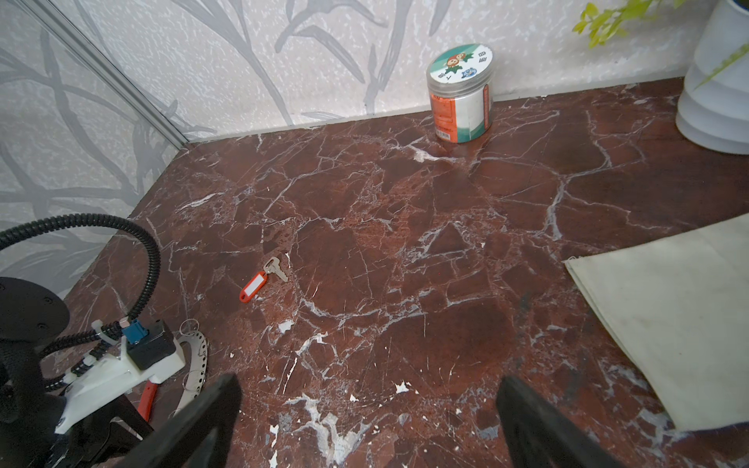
Q: Approaching the key tag at (253, 286) to sweep it apart from the jar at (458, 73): come at it from the right or left, in camera terms?
A: Right
Q: From the middle of the image, which direction, right or left, should a sideways sweep go so that it meets the key tag at (253, 286) on its way to the border?
A: Left
Q: Turn this photo upside down. Is the gripper then to the right or left of the jar?
A: Right
